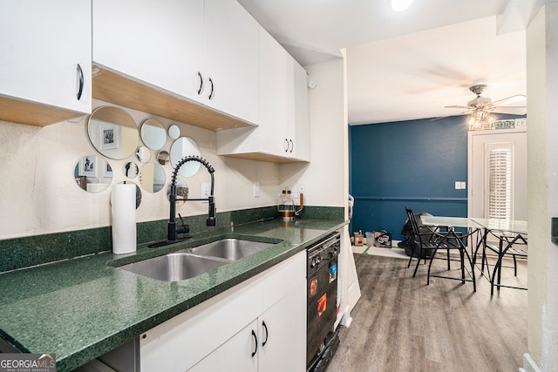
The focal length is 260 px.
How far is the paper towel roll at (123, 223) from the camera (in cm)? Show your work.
Edges: (123, 183), (124, 254)
Physical size: about 31.0 cm
Size in the image = sqrt((124 - 123)^2 + (254 - 183)^2) = 71 px
Distance = focal length * physical size / size in the image = 260 * 31.0 / 71 = 113.5 cm
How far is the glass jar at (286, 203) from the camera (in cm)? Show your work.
Edges: (286, 189), (286, 222)
Physical size: about 30.0 cm
Size in the image = 222 - 189 = 33 px
Distance = focal length * physical size / size in the image = 260 * 30.0 / 33 = 236.4 cm
